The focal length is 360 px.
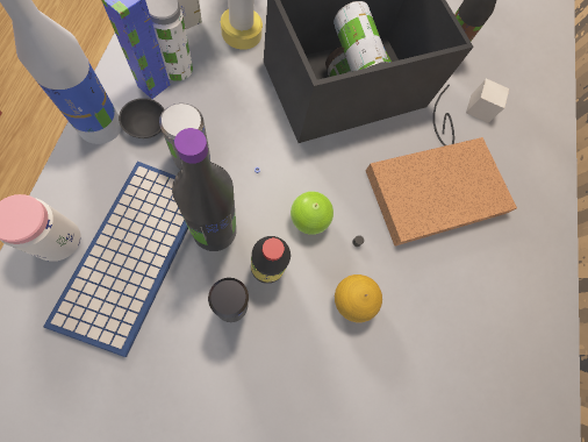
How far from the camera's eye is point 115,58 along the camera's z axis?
28.39 inches

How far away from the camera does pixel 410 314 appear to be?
0.637 m

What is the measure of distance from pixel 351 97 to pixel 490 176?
325 mm

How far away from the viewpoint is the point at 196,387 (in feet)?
1.833

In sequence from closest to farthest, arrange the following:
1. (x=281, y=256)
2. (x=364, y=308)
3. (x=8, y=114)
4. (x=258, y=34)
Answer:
(x=281, y=256), (x=364, y=308), (x=258, y=34), (x=8, y=114)

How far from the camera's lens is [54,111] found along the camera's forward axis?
1.577 m

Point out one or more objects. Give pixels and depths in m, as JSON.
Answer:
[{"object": "jar", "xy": [170, 34], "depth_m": 0.612}, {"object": "bowl", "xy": [141, 118], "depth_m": 0.684}, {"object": "can", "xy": [229, 299], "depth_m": 0.476}, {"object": "box", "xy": [438, 190], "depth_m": 0.686}]

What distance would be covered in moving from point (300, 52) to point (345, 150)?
0.710 feet

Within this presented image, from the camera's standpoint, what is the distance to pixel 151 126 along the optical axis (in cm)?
68.2

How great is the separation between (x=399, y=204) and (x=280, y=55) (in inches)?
13.44

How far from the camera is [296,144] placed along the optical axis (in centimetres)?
71.4

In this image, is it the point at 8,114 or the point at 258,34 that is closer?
the point at 258,34

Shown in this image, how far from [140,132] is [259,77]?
0.261 m

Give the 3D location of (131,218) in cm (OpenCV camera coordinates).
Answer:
(-27.0, -0.5, 61.1)

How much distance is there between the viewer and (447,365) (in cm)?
61.8

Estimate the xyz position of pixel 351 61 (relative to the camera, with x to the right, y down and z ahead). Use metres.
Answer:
(0.102, -0.282, 0.646)

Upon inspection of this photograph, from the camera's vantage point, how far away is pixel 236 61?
0.756 m

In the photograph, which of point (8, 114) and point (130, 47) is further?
point (8, 114)
